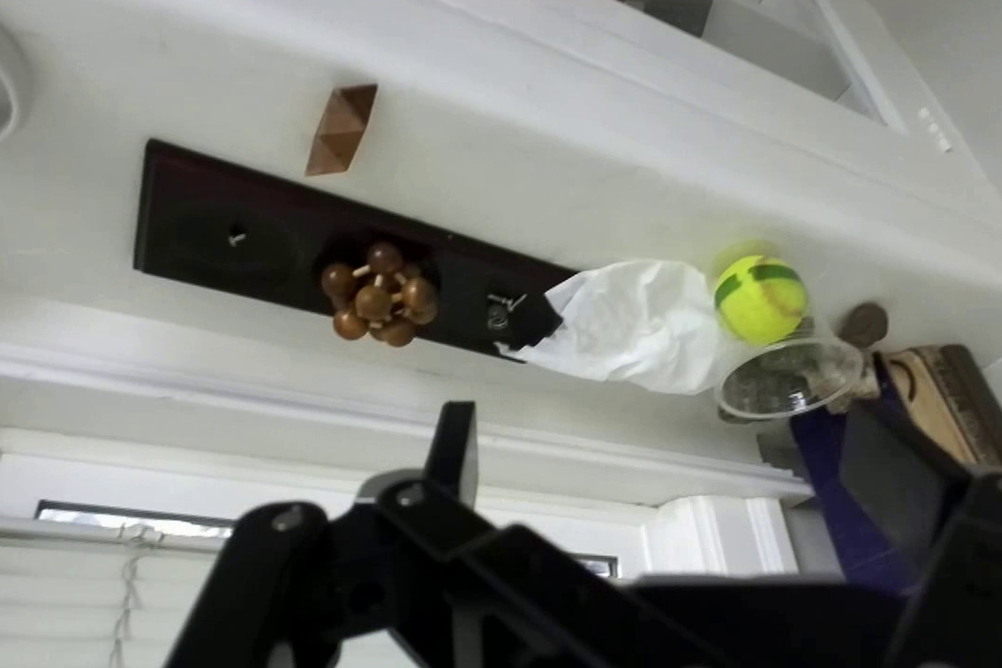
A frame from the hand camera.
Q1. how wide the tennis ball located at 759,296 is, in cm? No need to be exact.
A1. 6

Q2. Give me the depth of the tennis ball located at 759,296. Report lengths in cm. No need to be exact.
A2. 48

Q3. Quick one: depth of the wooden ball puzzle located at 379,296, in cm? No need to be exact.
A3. 45

